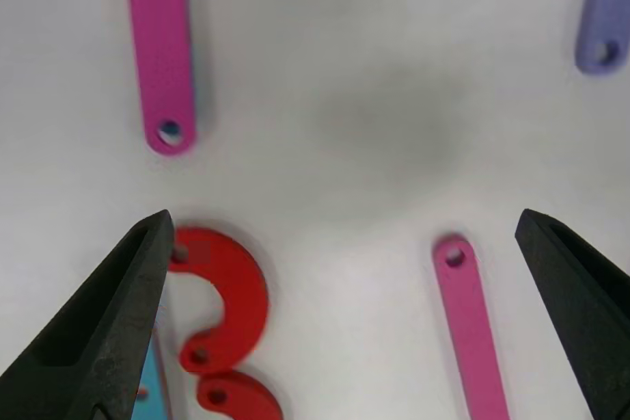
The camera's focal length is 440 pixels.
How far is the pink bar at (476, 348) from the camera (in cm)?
19.8
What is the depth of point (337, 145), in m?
0.18
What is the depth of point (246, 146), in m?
0.18
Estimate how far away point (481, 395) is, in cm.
21.4
